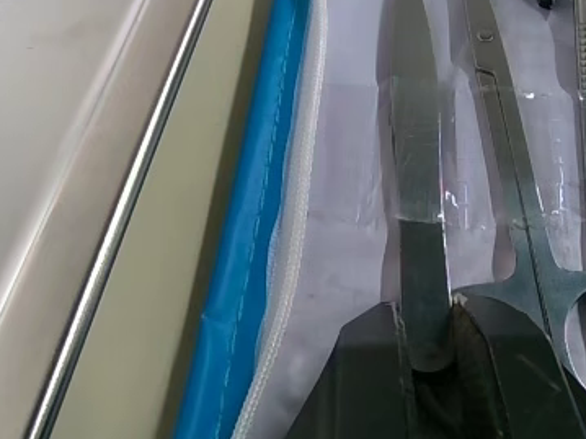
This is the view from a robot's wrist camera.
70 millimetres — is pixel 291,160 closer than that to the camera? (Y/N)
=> N.
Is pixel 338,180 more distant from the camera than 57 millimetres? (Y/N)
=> Y.
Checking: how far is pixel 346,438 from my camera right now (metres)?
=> 0.06
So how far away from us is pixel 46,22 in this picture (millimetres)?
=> 155
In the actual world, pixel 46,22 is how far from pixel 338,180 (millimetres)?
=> 83
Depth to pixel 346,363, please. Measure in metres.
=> 0.07
